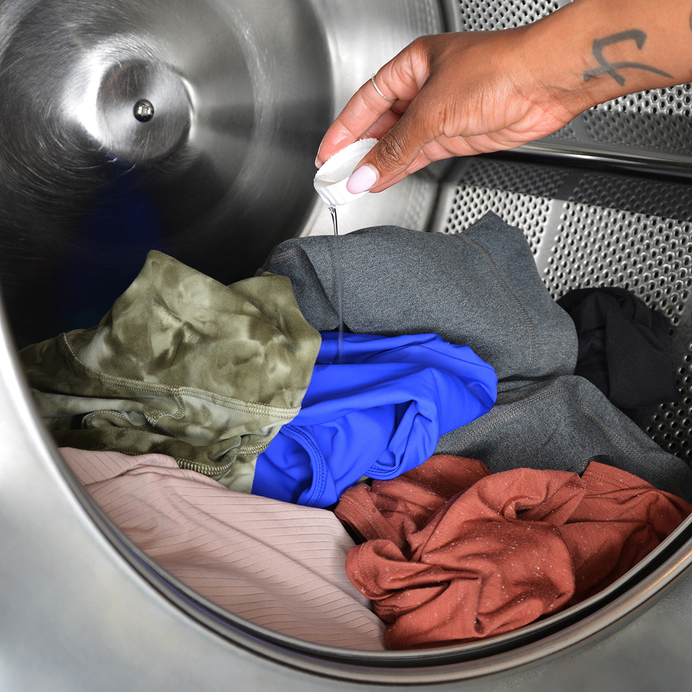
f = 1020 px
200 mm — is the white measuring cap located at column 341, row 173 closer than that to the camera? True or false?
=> false
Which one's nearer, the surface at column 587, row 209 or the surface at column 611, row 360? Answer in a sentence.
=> Looking at the surface at column 587, row 209 and the surface at column 611, row 360, what sits nearer the lens is the surface at column 611, row 360.
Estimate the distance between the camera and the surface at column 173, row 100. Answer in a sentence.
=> The image puts the surface at column 173, row 100 at a depth of 665 mm.
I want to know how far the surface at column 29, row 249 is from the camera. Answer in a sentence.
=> Measured from the camera, the surface at column 29, row 249 is 625 mm away.
